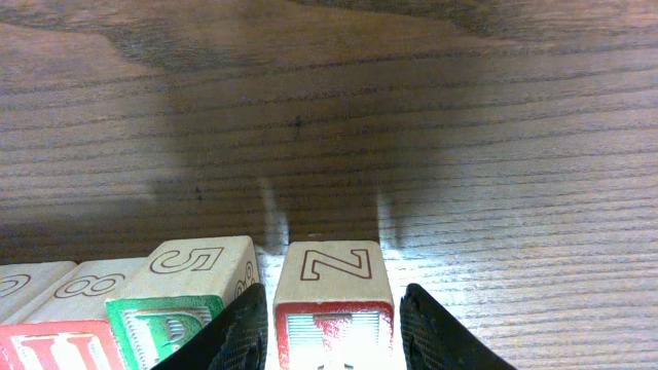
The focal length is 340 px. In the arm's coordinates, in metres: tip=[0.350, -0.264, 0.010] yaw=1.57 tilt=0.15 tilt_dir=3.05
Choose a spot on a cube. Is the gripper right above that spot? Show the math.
Cube: at (334, 297)
Where the gripper would land: (327, 303)
Gap right in the picture: about 0.002 m
Gap up in the picture: about 0.011 m
Picture right, in the arm's axes = (cos(yaw), sin(yaw)) = (cos(1.57), sin(1.57)) = (0.001, 1.000)
Picture up, in the arm's axes = (-sin(yaw), cos(yaw)) = (-1.000, 0.001)
Move = gap right * picture right + gap up * picture up = 0.002 * (0.001, 1.000) + 0.011 * (-1.000, 0.001) = (-0.011, 0.002) m
Goal = tip + move = (0.350, -0.264) + (-0.011, 0.002) = (0.339, -0.262) m
Length of the move = sqrt((-0.011)^2 + 0.002^2) = 0.011 m
Lined up (within 0.02 m)? 0.011 < 0.02, so yes
